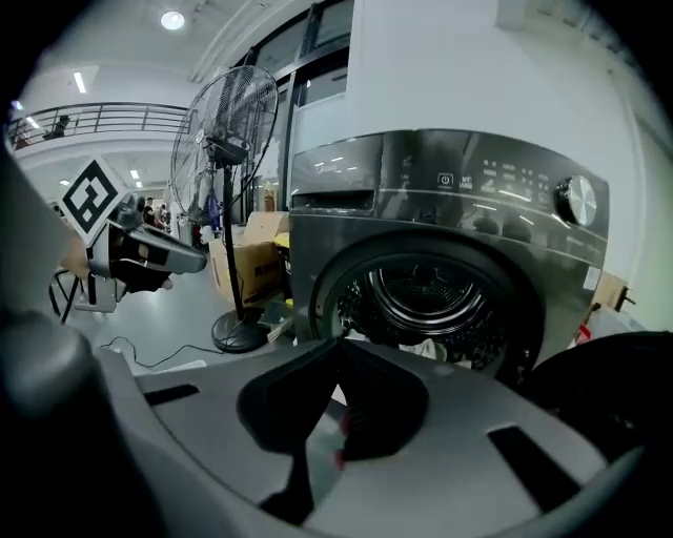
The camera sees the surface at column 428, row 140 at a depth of 15.8 cm.
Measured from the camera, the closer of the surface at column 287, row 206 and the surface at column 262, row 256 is the surface at column 262, row 256.
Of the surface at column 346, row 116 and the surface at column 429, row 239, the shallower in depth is the surface at column 429, row 239.
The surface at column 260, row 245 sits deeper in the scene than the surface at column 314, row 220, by 81.7 cm.
